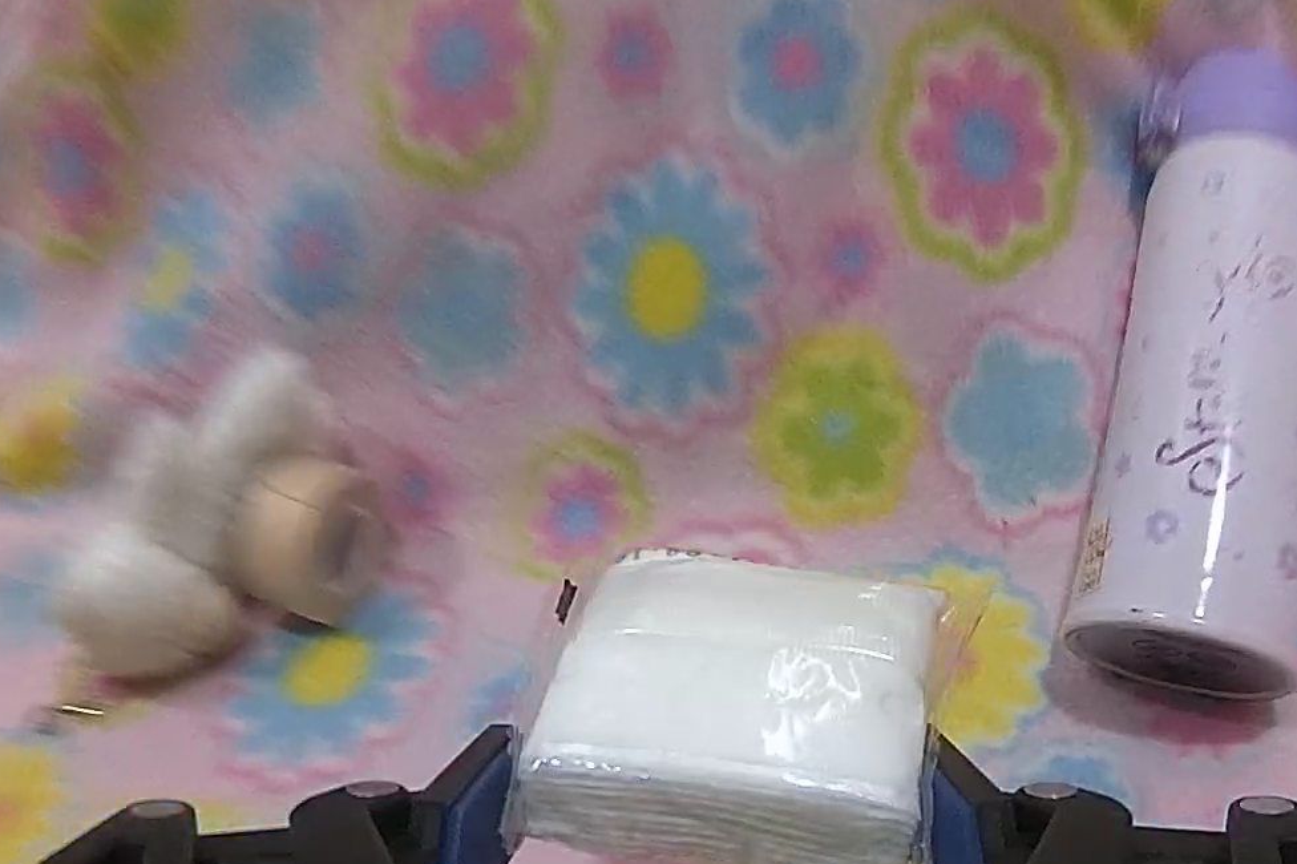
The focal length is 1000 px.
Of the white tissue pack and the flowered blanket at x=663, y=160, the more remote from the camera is the flowered blanket.
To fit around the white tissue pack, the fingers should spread 2.0 in.
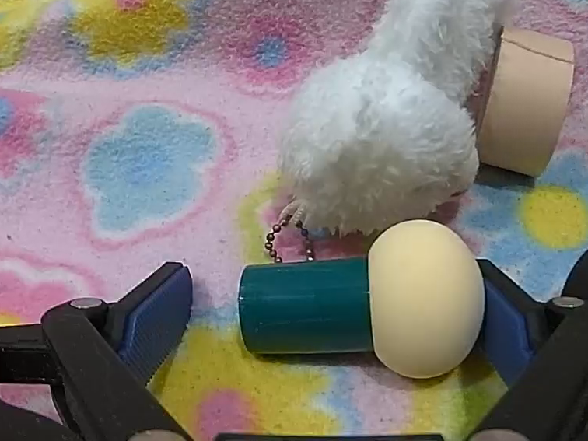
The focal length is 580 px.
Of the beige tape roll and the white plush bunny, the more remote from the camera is the beige tape roll.
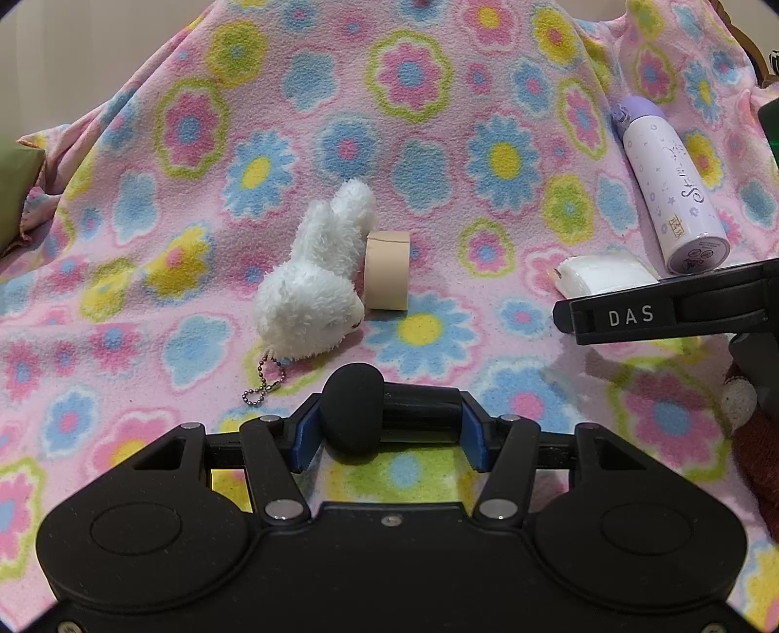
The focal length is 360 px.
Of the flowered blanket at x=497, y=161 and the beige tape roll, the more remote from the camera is the flowered blanket.
